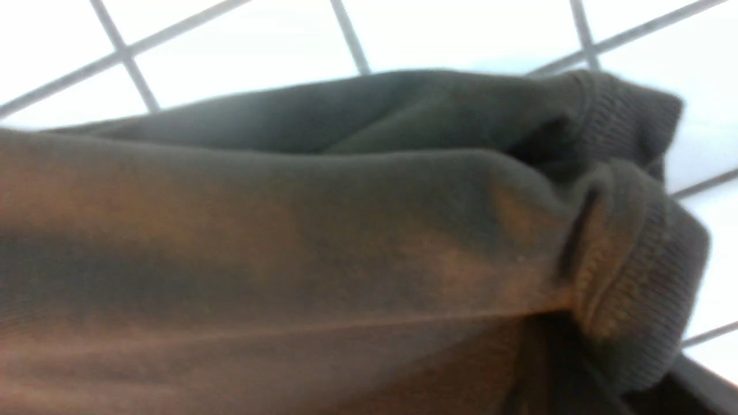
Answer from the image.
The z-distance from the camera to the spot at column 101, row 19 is eleven centimetres.
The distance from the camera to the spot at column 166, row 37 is eleven centimetres.
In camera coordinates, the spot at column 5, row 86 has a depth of eleven centimetres.
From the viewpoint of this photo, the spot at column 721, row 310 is twelve centimetres away.
